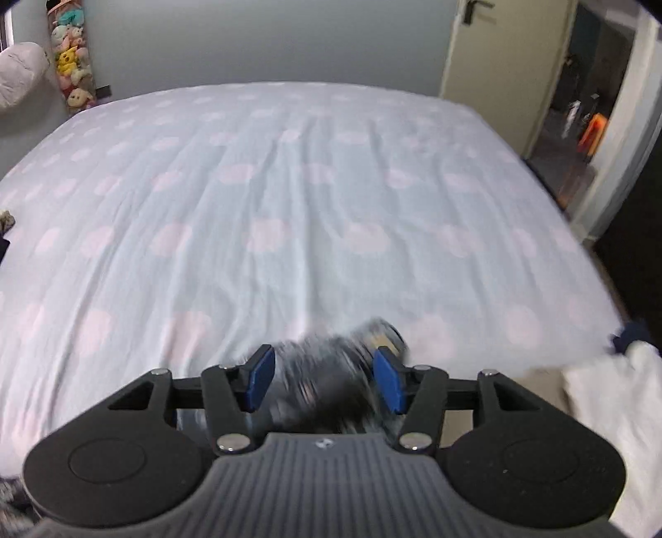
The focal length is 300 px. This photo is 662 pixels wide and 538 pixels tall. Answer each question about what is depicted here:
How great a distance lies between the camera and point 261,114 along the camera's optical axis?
0.72m

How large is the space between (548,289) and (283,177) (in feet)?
1.60

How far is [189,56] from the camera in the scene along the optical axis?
4.211 ft

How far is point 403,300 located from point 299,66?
59.87 inches

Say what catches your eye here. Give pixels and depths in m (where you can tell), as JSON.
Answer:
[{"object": "bed", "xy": [289, 198], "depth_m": 0.490}, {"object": "open doorway", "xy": [579, 123]}, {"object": "floral garment", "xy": [331, 372]}]

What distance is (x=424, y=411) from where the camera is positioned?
0.07m

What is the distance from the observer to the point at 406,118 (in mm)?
766

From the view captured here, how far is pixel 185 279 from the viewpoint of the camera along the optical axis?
1.257 feet

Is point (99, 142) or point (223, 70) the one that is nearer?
point (99, 142)

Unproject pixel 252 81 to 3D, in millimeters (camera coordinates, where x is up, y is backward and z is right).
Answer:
(1101, -1417, -389)

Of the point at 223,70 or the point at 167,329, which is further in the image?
the point at 223,70

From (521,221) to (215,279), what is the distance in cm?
54.4

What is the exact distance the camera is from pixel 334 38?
1227 millimetres

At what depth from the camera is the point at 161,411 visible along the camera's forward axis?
6.6 cm

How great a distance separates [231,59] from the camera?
1.32 m

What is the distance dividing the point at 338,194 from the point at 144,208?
33.6 centimetres

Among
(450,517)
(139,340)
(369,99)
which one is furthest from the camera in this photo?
(369,99)

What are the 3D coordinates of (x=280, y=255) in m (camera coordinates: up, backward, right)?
(0.039, -0.417, -0.059)
